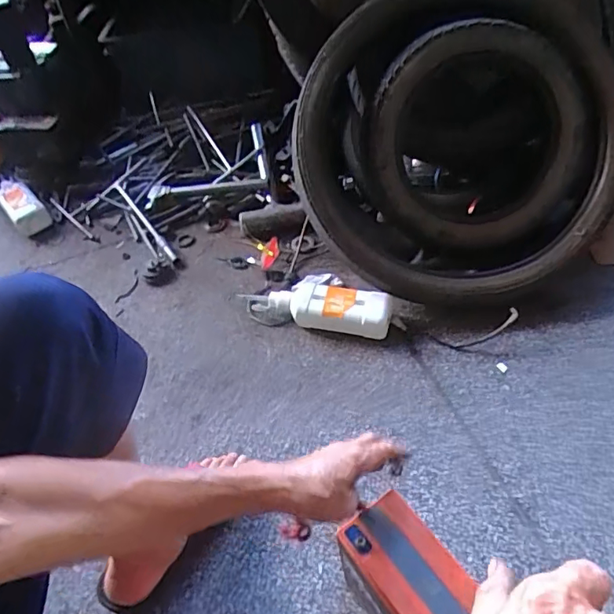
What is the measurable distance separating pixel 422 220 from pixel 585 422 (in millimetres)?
442

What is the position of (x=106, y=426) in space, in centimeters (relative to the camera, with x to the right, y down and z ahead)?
(-15.7, 9.4, 41.1)

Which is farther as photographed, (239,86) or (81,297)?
(239,86)

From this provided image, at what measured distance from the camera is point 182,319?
40.34 inches

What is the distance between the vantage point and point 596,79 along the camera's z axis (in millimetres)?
1057

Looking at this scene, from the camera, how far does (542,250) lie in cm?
89.3

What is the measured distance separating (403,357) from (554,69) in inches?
25.02

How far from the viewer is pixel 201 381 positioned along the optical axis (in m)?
0.91

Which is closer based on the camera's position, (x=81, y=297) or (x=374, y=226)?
(x=81, y=297)

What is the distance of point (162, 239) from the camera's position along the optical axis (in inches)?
46.34

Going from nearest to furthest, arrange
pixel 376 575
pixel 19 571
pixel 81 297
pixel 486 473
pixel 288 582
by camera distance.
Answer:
1. pixel 19 571
2. pixel 81 297
3. pixel 376 575
4. pixel 288 582
5. pixel 486 473

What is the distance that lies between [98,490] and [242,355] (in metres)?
0.57

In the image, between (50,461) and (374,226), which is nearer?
(50,461)

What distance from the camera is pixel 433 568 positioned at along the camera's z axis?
487 mm

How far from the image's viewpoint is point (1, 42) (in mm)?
1495

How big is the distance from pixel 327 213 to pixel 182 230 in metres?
0.34

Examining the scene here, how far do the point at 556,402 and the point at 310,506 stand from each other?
518 millimetres

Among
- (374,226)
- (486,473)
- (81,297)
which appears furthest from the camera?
(374,226)

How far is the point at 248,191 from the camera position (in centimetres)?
123.1

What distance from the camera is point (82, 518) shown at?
13.42 inches

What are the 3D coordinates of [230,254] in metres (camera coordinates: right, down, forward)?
(-0.164, -0.112, 1.128)

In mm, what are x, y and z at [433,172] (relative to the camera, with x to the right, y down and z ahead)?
(292, -312, 1218)

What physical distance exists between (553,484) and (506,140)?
2.301 feet
